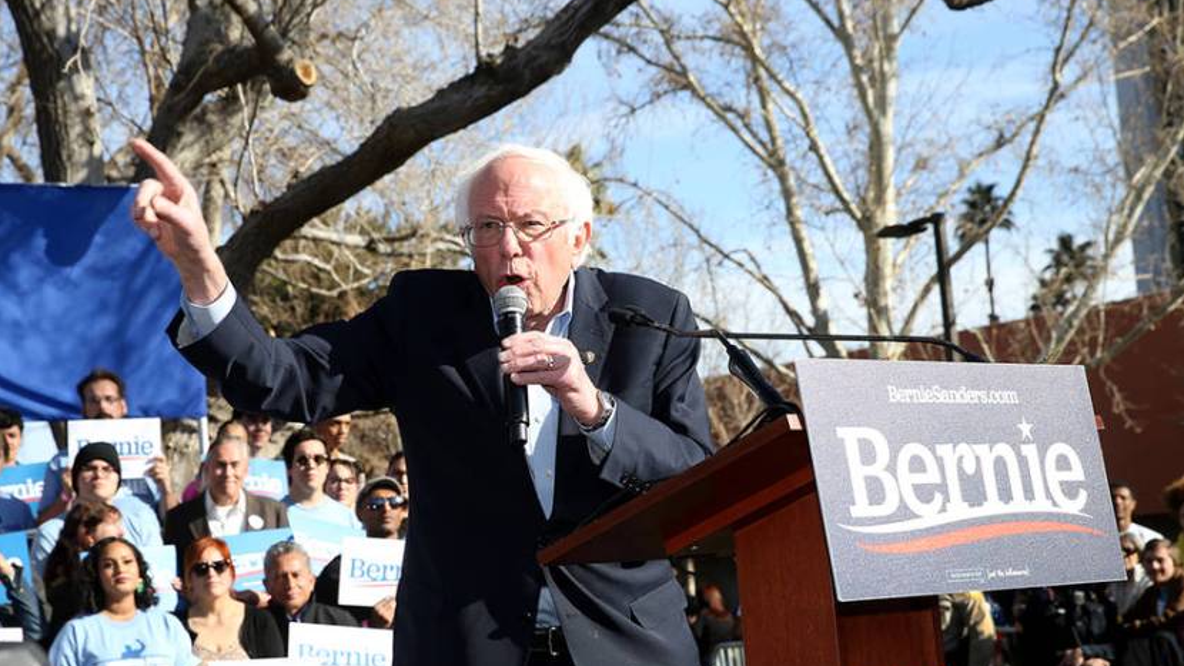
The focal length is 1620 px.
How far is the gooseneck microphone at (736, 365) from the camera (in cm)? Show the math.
Opposite edges: (621, 306), (798, 414)
True span parallel to the image plane ≈ 38.3 cm
Span in the image = √((798 - 621)² + (414 - 306)²) = 207 px
Distance = focal length · true span / span in the image = 1620 · 38.3 / 207 = 299.7 cm
